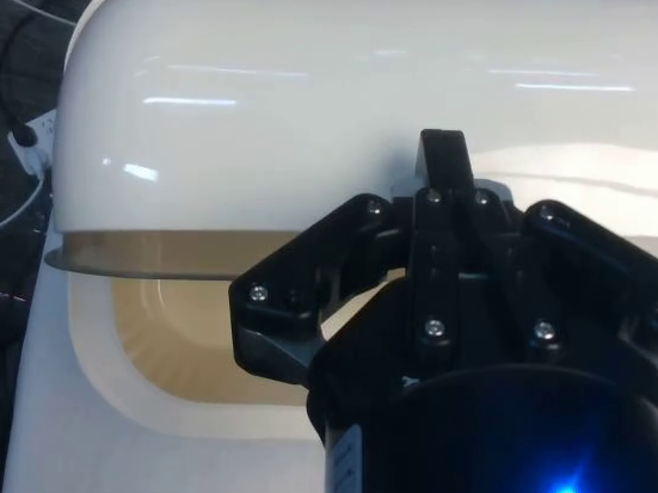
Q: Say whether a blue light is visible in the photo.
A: Yes, it is.
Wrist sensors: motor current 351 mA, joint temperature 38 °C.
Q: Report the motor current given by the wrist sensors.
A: The motor current is 351 mA.
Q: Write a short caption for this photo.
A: Black gripper at a glossy white cover
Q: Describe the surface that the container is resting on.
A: A plain white surface
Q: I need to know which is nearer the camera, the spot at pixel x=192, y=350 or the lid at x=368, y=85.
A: The lid at x=368, y=85.
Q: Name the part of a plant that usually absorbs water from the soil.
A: The roots
